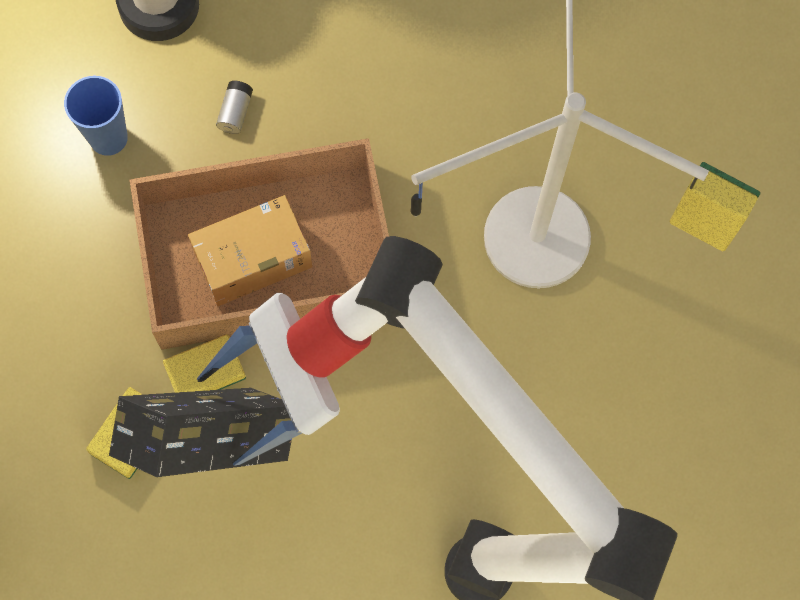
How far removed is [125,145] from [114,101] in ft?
0.23

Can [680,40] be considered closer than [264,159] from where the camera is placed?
No

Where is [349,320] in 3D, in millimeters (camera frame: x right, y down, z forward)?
(-49, 20, 1414)

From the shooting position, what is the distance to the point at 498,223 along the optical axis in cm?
186.5

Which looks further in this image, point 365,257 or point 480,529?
point 365,257

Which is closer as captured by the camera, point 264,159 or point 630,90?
point 264,159

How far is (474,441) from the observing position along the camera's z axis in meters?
1.79

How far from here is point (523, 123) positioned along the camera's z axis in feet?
6.31

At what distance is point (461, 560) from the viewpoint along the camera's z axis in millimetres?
1616

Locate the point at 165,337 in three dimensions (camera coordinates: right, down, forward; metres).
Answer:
(-0.284, 0.045, 1.781)

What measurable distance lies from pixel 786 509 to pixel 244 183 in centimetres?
78.2

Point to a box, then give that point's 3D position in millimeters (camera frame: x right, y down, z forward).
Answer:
(251, 250), at (-181, -60, 1793)

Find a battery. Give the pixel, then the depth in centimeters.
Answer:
(234,107), 189.0 centimeters

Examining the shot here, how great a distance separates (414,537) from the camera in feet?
5.76

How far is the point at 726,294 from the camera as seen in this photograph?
1854mm

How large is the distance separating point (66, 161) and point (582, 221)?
668 millimetres

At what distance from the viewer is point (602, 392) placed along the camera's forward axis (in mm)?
1813

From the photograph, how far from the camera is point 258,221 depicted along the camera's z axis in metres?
1.80

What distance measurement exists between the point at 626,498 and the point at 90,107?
829mm
